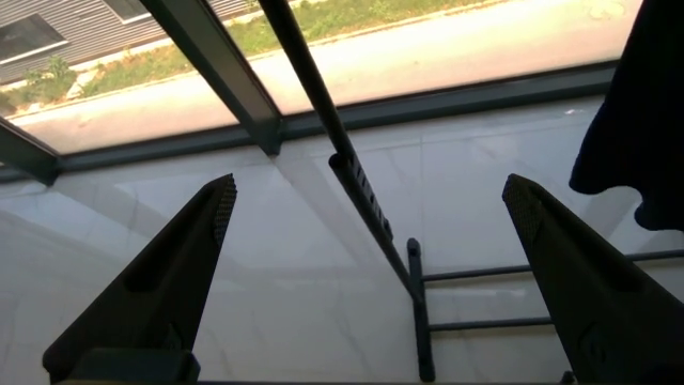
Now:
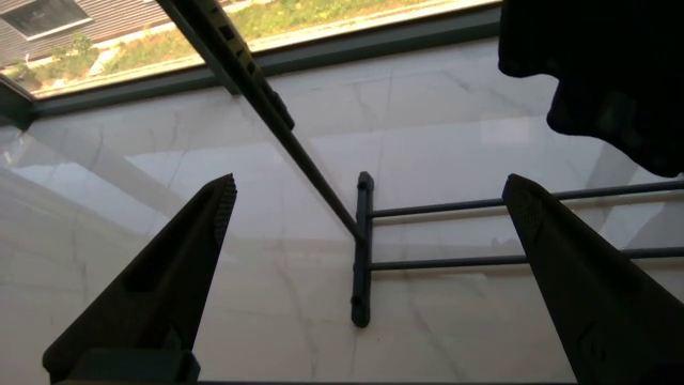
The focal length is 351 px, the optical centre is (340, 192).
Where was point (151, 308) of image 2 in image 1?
on the gripper
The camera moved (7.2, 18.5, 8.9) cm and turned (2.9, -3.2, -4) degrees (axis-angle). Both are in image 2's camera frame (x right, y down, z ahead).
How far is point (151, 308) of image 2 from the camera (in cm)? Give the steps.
Match in image 1: it moves with the camera, so can't triangulate
Estimated depth ≈ 13.1 cm
